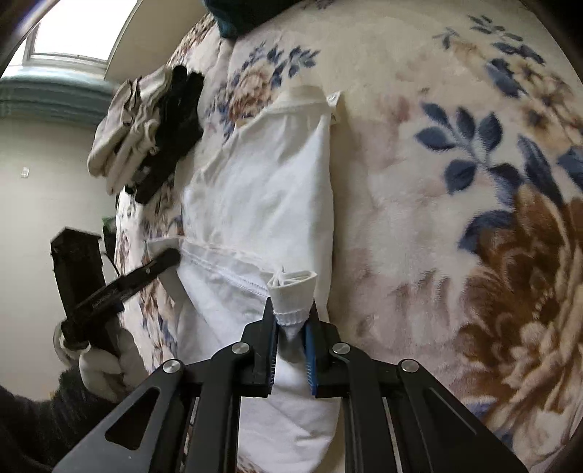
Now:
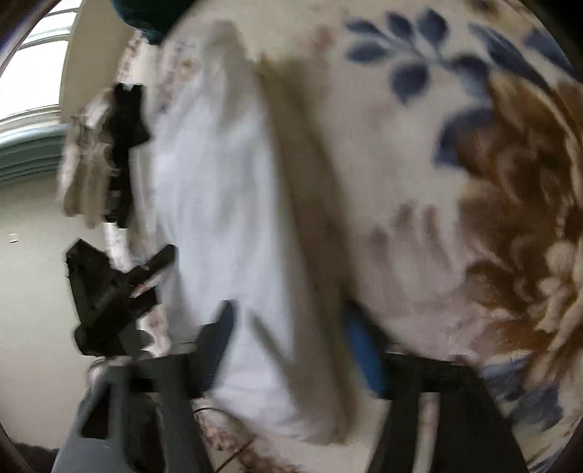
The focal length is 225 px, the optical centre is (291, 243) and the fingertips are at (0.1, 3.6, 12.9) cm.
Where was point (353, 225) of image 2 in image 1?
[384, 276]
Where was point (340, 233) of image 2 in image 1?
[372, 281]
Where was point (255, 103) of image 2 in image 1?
[320, 145]
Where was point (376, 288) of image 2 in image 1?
[391, 330]
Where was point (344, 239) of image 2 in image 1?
[374, 286]
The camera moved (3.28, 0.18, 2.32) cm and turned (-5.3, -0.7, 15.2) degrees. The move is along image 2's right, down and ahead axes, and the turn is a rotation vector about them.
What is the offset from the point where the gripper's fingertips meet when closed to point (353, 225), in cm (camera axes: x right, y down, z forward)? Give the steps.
Same point in image 1: (384, 276)
Lens distortion: too large to triangulate
Depth ≈ 11.7 cm
Right of the camera = (x - centre x) * depth / focal length = (353 - 291) * 11.7 / 225 = 3.2 cm
Down from the camera = (y - centre y) * depth / focal length = (225 - 243) * 11.7 / 225 = -0.9 cm
Offset = (right, down, depth) - fingertips = (3.2, -0.9, 11.7) - (0.1, 3.6, 12.9) = (3.1, -4.5, -1.2) cm
If I closed now, would that point be between the fingertips? no
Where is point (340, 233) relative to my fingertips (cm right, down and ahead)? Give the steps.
Same point in image 1: (372, 281)
Lens distortion: too large to triangulate
Depth ≈ 12.3 cm
Right of the camera = (x - centre x) * depth / focal length = (340 - 291) * 12.3 / 225 = 2.7 cm
Down from the camera = (y - centre y) * depth / focal length = (233 - 243) * 12.3 / 225 = -0.5 cm
Offset = (right, down, depth) - fingertips = (2.7, -0.5, 12.3) - (0.1, 3.6, 12.9) = (2.6, -4.1, -0.6) cm
If I closed now, would that point be between the fingertips? no
